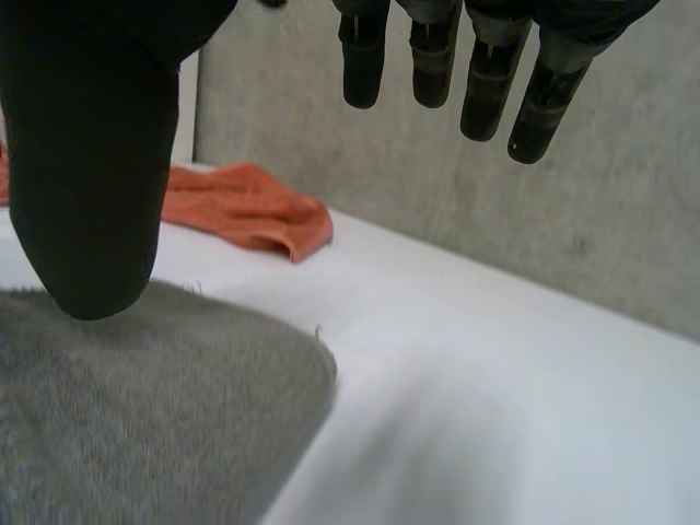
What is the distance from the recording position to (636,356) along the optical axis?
1.548ft

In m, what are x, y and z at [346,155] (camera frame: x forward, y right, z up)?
(0.763, 0.000, 0.182)

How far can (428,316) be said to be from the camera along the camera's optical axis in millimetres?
455

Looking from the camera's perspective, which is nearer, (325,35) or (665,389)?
(665,389)

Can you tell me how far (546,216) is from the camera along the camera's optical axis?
61.1 cm

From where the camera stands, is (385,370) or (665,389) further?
(665,389)

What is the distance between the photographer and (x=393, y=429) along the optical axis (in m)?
0.291

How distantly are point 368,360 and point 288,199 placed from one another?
35.8 cm

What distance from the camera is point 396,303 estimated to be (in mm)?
472

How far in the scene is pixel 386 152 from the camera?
72.0cm

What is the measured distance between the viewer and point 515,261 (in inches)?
25.47

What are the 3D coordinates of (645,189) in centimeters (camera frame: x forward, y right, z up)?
(54.1, 38.0, 8.8)

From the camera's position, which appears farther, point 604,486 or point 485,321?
point 485,321

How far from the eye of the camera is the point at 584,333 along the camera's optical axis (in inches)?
19.73

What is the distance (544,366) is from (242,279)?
0.309 meters

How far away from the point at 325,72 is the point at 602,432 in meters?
0.663

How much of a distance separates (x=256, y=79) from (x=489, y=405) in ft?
2.408

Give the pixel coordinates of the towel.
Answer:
[131, 415]
